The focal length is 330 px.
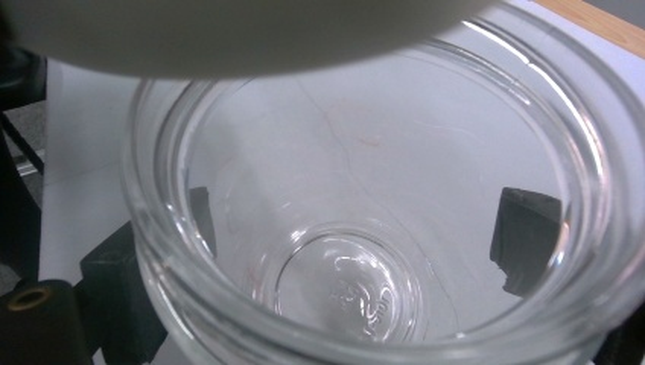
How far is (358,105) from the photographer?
0.869 feet

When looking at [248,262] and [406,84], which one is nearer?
[248,262]

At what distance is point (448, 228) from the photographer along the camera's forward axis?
212mm

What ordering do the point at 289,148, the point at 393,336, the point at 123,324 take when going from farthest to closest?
1. the point at 289,148
2. the point at 393,336
3. the point at 123,324

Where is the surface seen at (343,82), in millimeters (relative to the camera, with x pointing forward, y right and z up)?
(274, 17, 82)

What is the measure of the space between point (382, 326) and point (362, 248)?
4.4 cm

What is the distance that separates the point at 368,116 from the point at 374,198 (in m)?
0.074

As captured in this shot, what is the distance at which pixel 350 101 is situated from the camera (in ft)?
0.872

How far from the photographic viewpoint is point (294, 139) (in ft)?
0.799

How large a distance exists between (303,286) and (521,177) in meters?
0.177

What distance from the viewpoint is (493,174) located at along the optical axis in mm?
240

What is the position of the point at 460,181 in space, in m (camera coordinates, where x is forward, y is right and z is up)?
(0.235, 0.098, 0.000)

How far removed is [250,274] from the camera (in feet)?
0.623

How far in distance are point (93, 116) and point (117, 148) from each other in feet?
0.156

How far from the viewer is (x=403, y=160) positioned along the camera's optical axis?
0.793ft

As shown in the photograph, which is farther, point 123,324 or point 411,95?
point 411,95

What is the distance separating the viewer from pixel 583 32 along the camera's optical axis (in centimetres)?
35.0

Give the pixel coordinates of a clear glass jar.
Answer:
(381,228)
